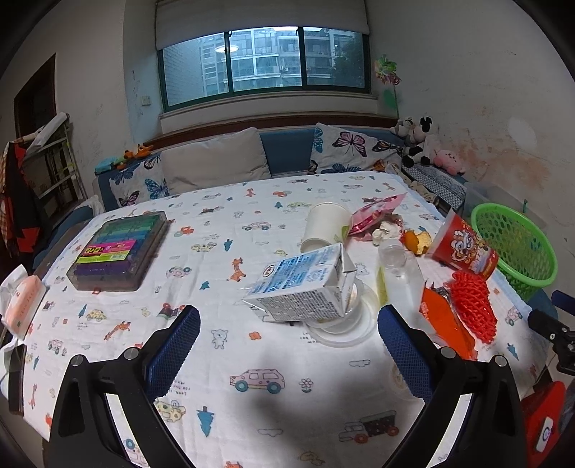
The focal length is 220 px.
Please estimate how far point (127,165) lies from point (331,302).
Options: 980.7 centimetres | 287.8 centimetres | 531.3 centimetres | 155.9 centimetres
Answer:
155.9 centimetres
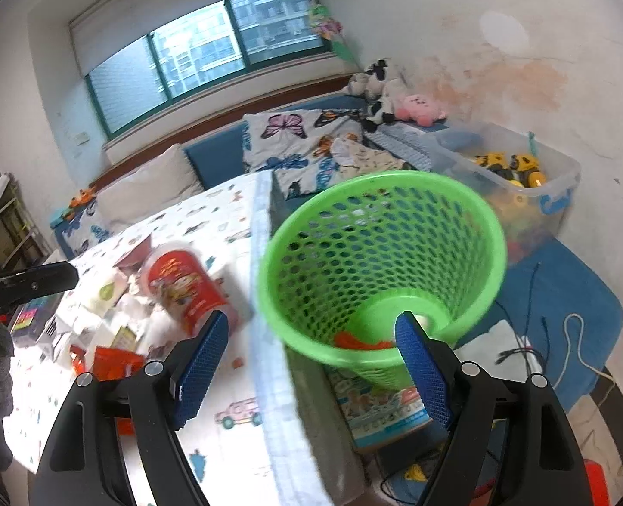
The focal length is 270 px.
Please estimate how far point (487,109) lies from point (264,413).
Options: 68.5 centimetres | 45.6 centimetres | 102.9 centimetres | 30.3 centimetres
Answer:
102.9 centimetres
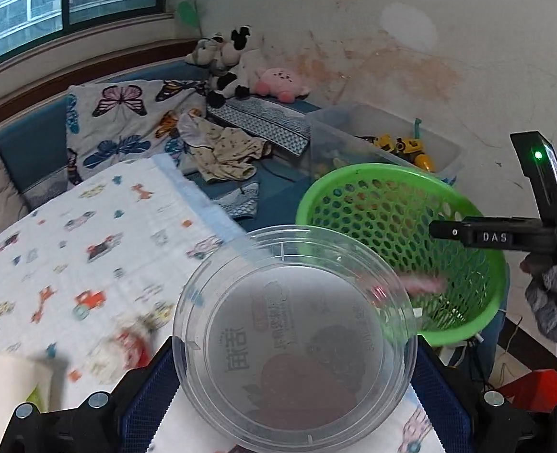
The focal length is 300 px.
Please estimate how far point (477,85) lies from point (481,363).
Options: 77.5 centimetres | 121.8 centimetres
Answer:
77.5 centimetres
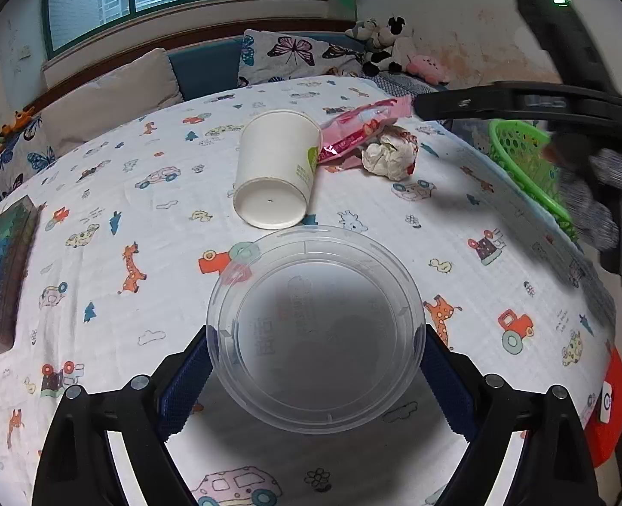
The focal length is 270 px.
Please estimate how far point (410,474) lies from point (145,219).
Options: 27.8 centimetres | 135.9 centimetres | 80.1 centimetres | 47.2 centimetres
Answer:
27.8 centimetres
